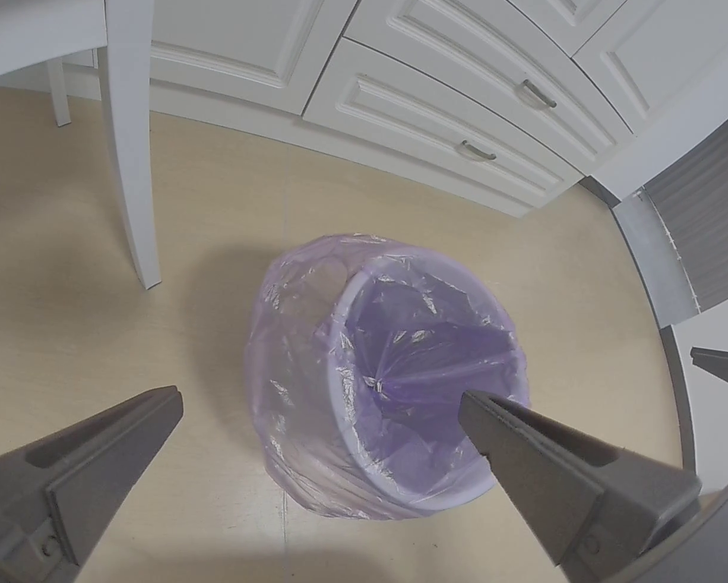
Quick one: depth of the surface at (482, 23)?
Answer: 36.9 cm
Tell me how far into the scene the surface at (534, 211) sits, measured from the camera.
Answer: 110.3 cm
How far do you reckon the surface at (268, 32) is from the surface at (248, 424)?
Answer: 57.0 cm
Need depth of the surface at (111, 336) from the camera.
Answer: 31.7 cm
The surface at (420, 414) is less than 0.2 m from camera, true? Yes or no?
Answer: No
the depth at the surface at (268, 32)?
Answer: 35.0 cm
